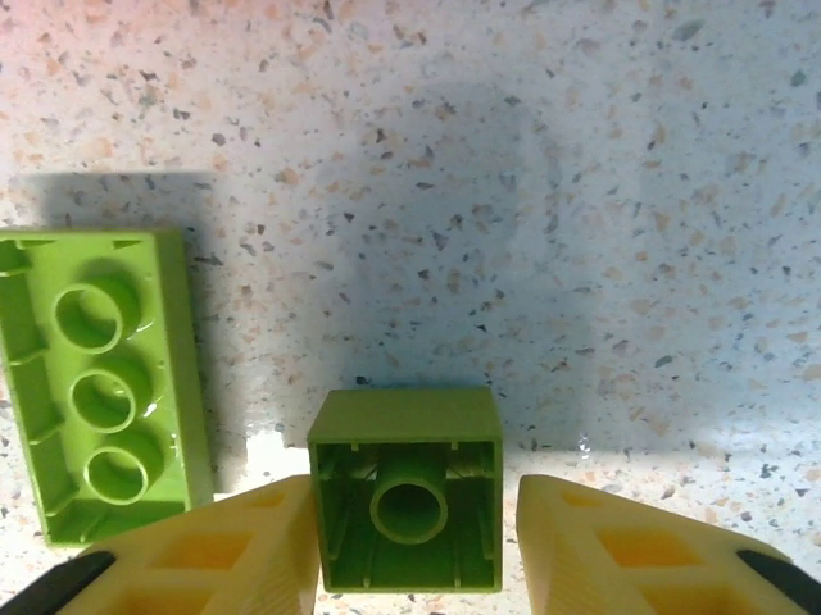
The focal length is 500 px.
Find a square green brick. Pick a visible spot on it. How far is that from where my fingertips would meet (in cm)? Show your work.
Where the fingertips would meet: at (419, 498), depth ≈ 9.3 cm
Square green brick: at (406, 460), depth ≈ 8.7 cm
Forward = object depth - fingertip depth = 8.7 - 9.3 = -0.6 cm
Right of the fingertips ≈ -0.2 cm
Down from the fingertips ≈ -0.9 cm
Total distance = sqrt(forward^2 + right^2 + down^2) = sqrt((-0.6)^2 + (-0.2)^2 + (-0.9)^2) = 1.1 cm
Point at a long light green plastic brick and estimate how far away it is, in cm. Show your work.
Location: (95, 308)
Edges: (10, 391), (196, 368)
Size in pixels = sqrt((196 - 10)^2 + (391 - 368)^2) = 187 px
Real size ≈ 3.3 cm
Distance = focal length * real size / size in pixels = 500 * 3.3 / 187 = 8.8 cm
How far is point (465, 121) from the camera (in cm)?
8.8
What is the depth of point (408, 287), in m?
0.097
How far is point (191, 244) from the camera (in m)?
0.097
